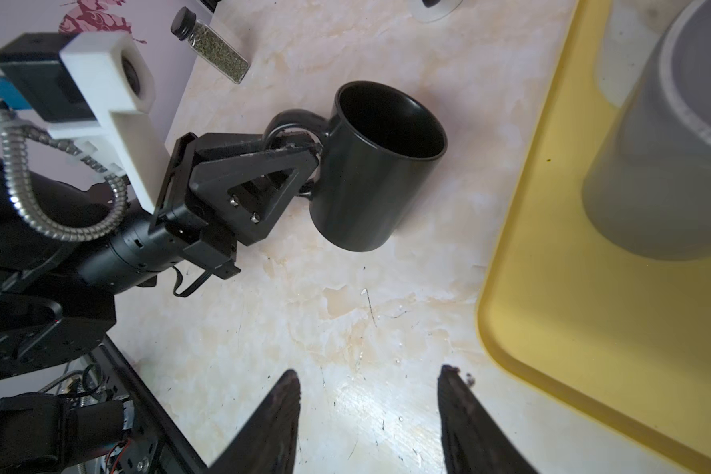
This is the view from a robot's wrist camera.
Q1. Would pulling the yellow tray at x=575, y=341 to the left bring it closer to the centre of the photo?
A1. Yes.

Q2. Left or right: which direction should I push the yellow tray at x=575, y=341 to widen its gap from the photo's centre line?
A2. Right.

